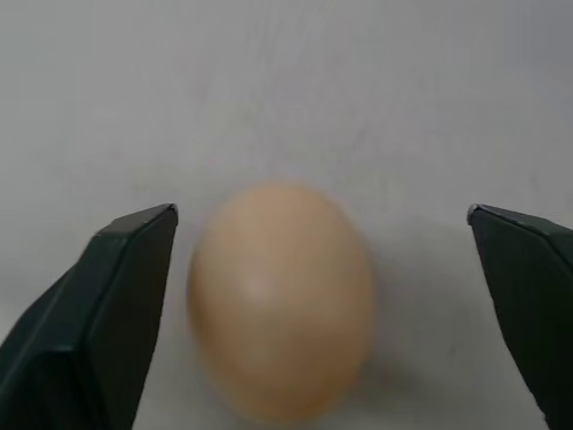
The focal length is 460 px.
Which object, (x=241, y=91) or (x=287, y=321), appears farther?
(x=241, y=91)

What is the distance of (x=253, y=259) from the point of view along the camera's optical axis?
0.278ft

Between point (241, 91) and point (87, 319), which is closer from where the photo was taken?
point (87, 319)

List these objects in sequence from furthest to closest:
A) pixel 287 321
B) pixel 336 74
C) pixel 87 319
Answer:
pixel 336 74 > pixel 287 321 > pixel 87 319

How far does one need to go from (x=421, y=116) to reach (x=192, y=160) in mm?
72

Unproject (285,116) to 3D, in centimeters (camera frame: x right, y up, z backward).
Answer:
(0.0, 3.0, -14.1)

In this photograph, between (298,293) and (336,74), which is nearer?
(298,293)

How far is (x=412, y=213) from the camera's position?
0.128 m

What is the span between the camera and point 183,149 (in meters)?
0.134

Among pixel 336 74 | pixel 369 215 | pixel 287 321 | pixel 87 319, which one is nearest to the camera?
pixel 87 319

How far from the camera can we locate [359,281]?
0.297ft

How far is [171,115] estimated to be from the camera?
13.8 centimetres

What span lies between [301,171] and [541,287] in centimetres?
7.3

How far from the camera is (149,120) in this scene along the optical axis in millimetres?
137

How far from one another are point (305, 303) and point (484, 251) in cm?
4.1

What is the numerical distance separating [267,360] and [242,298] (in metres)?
0.012

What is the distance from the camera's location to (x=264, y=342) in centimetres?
8.3

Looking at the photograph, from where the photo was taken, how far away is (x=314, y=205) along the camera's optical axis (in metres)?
0.093

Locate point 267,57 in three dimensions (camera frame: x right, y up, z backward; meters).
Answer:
(-0.006, 0.052, -0.150)

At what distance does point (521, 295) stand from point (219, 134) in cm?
9.1

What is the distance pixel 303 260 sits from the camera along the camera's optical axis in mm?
84

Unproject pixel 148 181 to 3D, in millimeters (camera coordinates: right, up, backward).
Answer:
(-39, 9, -129)

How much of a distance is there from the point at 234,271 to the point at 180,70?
0.280 ft
